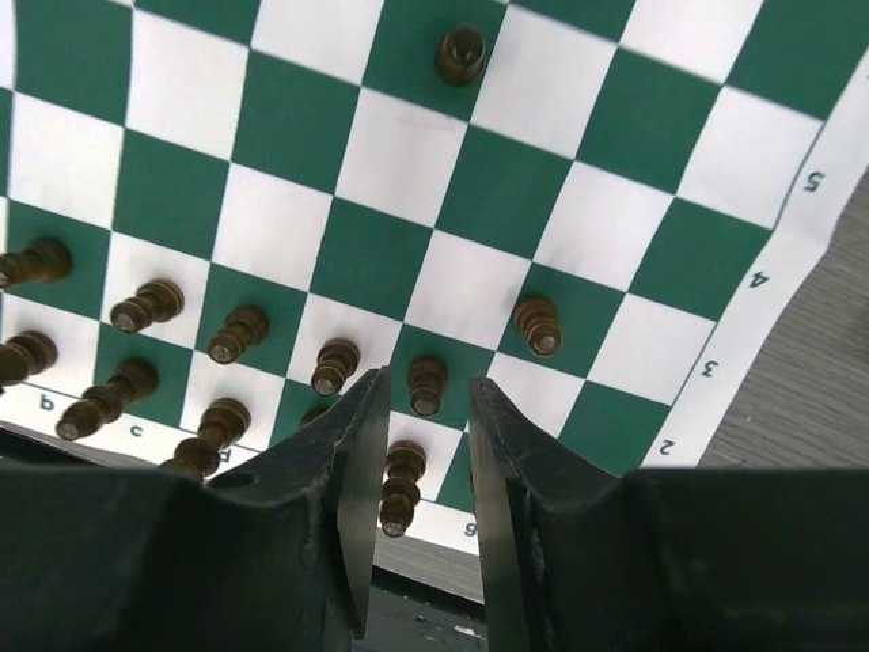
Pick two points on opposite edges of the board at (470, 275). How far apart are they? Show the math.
Actual size ≈ 26.9 cm
Edge pixels: (69, 275), (807, 275)
Size in the image = 807 − 69 = 738 px
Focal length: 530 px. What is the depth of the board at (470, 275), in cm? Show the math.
Depth = focal length × actual size ÷ size in the image = 530 × 26.9 ÷ 738 = 19.3 cm
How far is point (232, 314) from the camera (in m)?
0.193
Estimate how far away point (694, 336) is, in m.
0.198
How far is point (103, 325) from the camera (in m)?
0.202
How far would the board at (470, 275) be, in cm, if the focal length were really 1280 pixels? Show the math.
Depth = focal length × actual size ÷ size in the image = 1280 × 26.9 ÷ 738 = 46.7 cm
